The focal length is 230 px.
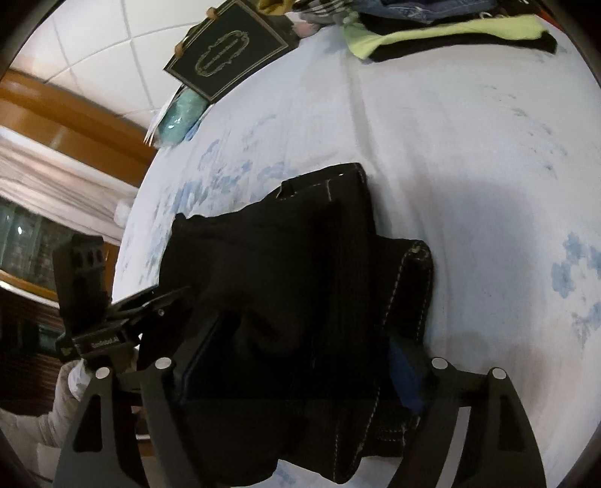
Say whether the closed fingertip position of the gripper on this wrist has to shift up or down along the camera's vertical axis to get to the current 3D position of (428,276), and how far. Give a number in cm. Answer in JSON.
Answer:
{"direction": "up", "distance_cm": 2.5}

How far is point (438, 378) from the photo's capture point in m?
0.06

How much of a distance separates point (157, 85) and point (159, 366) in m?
1.08

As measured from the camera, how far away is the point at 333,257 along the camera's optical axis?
12.3 cm

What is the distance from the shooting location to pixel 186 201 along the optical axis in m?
0.35

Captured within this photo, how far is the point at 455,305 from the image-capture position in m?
0.10

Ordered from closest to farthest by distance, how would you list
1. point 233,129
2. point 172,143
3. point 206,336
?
point 206,336 < point 233,129 < point 172,143

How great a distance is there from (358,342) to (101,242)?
0.27 m

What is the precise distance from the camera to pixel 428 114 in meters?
0.13

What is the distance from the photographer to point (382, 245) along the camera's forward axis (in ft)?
0.38

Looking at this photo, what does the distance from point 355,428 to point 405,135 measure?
0.18 m

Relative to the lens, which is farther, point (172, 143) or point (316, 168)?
point (172, 143)

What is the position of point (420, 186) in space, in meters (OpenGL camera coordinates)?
(0.075, 0.043, -0.125)

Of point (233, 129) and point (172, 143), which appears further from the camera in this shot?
point (172, 143)

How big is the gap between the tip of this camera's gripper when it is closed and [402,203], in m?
0.09

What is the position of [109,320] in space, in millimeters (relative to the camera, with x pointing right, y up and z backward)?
(-149, -51, -131)

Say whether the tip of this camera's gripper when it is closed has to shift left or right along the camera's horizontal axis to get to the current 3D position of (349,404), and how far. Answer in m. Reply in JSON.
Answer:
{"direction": "right", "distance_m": 0.022}

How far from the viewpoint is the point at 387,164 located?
143 mm

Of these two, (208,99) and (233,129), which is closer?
(233,129)

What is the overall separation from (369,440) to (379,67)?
304 millimetres

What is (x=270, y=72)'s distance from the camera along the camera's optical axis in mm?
334

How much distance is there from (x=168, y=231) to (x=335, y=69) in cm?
36.7

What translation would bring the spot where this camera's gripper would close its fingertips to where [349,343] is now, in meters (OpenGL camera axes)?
(0.022, -0.004, 0.031)

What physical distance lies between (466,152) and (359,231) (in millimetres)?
91

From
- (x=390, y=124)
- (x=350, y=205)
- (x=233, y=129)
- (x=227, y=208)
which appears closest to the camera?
(x=350, y=205)

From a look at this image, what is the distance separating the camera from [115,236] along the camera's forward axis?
1429mm

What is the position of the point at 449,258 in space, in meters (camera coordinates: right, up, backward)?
(0.080, -0.002, -0.105)
